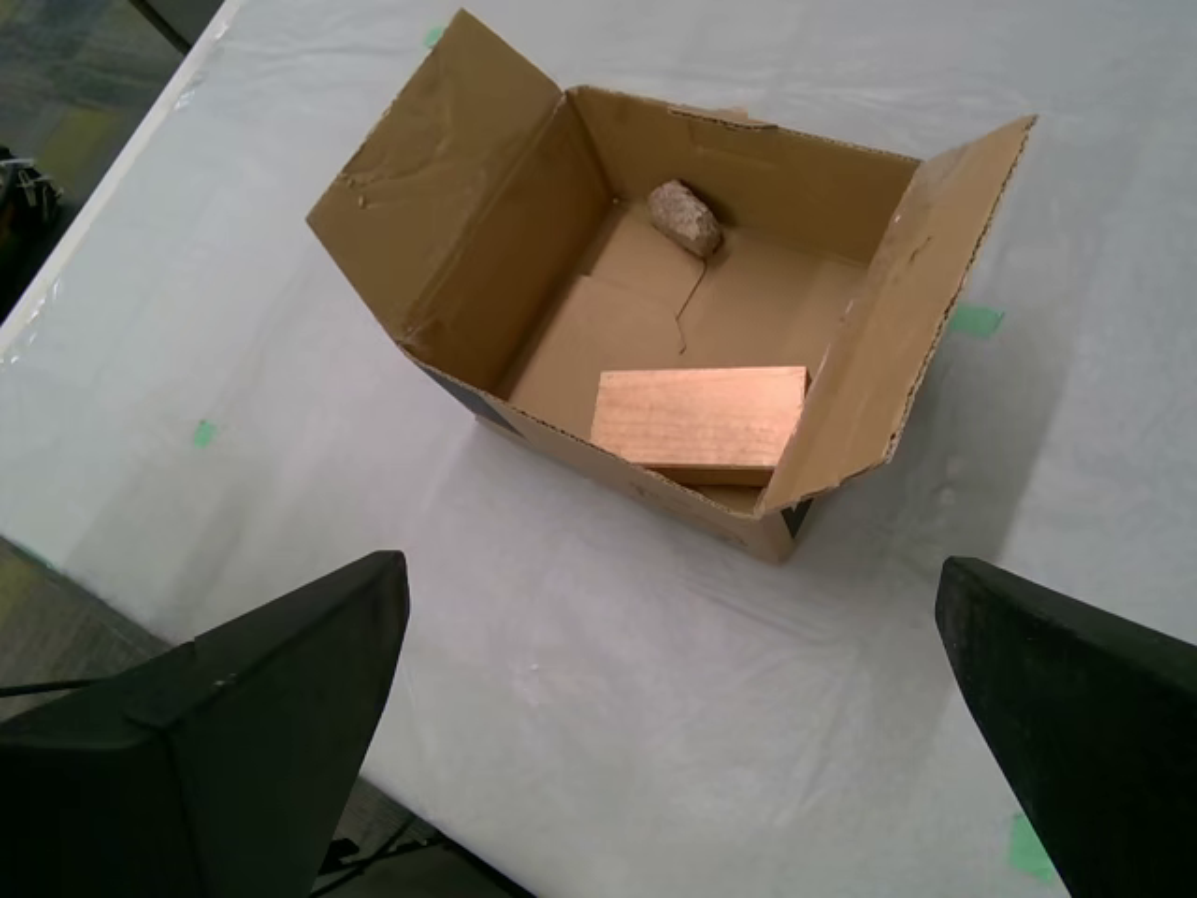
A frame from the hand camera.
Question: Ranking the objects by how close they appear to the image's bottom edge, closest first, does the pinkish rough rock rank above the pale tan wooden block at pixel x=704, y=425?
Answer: no

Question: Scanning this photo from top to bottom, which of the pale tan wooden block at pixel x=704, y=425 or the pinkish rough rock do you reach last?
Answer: the pale tan wooden block

